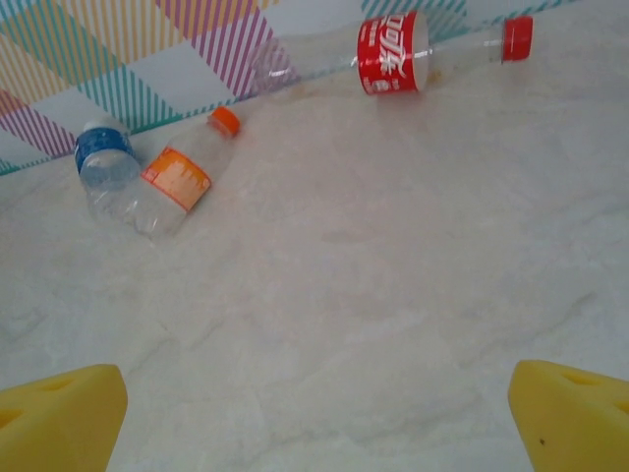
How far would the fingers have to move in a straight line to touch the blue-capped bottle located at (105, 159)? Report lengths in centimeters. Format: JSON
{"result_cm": 41.5}
